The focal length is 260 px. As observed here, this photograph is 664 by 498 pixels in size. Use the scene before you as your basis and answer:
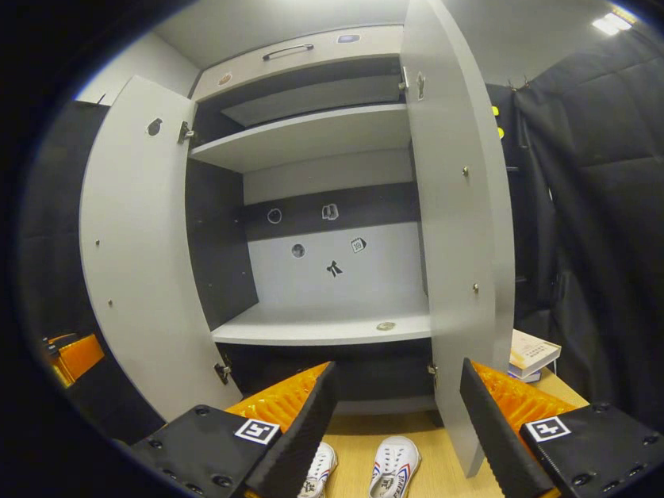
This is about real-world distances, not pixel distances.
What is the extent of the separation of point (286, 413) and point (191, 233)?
1.684 feet

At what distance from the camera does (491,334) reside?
4.82 inches

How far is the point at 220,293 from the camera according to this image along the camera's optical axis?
0.572 meters

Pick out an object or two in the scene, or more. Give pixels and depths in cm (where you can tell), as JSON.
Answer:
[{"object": "wooden floor", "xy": [437, 491]}, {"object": "open cabinet", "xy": [318, 324], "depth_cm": 49.5}]

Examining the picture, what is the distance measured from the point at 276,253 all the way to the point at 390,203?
36.5 centimetres

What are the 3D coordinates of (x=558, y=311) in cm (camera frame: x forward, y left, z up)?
(68.2, -88.8, -28.8)

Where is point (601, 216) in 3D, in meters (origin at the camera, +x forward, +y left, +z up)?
(0.448, -0.827, 0.139)

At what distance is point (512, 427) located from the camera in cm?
5.3

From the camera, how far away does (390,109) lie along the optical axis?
39.6cm

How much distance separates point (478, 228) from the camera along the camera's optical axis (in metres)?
0.134

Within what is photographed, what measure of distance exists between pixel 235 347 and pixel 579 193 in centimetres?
118.4

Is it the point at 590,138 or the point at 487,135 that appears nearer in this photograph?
the point at 487,135

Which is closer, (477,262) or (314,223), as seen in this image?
(477,262)

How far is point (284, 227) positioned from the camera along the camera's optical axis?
2.393ft

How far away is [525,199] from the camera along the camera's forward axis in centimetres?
79.3

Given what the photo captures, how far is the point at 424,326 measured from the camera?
0.393 m

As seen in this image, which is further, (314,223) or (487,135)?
(314,223)

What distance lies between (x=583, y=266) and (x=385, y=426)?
90.2cm
